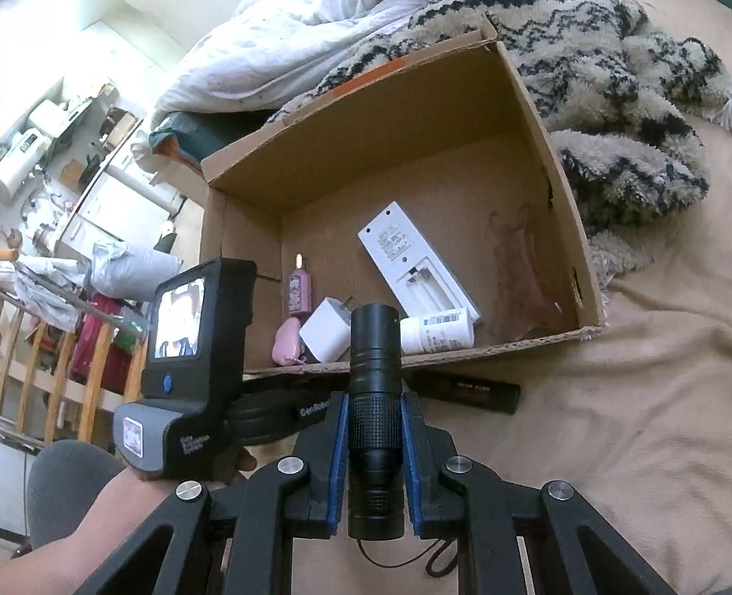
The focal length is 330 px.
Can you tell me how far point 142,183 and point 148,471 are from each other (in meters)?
3.03

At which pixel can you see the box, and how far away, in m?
[477,178], 0.256 m

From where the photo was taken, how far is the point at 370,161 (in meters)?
0.29

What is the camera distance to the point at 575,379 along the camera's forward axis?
7.13 inches

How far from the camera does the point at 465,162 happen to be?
10.36 inches

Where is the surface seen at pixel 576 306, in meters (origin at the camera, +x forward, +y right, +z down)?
(0.183, 0.135, 0.004)

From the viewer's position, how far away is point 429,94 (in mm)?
207

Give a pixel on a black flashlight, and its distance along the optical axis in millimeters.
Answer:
(375,409), 107 millimeters

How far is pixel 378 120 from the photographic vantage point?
9.27 inches

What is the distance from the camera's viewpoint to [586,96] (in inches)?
7.23

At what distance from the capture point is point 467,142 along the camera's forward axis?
0.860 feet

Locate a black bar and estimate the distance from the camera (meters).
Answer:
(464, 390), 0.217 meters

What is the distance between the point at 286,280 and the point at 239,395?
21.4cm

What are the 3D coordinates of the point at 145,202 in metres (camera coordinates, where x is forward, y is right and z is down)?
(2.337, -1.903, -0.853)

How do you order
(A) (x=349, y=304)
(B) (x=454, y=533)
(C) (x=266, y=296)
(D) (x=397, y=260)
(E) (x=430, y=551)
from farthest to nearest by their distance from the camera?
(C) (x=266, y=296) → (A) (x=349, y=304) → (D) (x=397, y=260) → (E) (x=430, y=551) → (B) (x=454, y=533)

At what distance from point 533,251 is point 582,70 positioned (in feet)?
0.56

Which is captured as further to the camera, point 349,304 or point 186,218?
point 186,218

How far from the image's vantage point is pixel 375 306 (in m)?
0.13

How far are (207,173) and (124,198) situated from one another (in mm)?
2724

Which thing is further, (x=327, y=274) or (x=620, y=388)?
(x=327, y=274)
